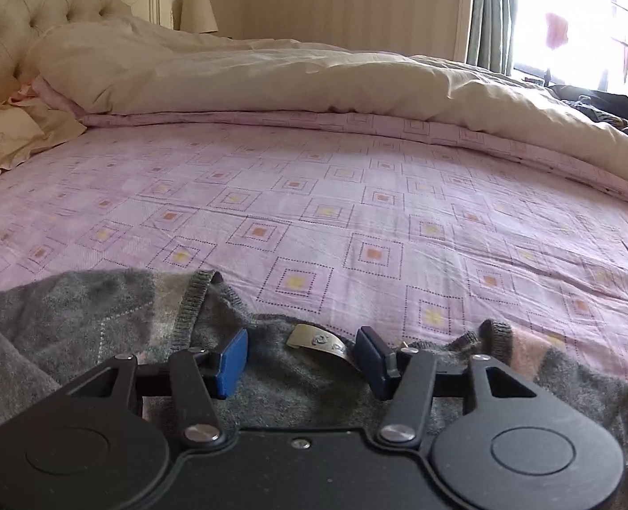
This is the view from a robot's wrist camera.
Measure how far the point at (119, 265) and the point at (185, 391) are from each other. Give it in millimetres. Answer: ~160 mm
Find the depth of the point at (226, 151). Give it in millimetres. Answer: ~366 mm
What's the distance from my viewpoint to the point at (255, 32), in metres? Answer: ~1.878 m
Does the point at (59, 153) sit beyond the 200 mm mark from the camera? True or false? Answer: true
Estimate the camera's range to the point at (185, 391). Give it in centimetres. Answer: ~7.0 cm
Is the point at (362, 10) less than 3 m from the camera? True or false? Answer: true
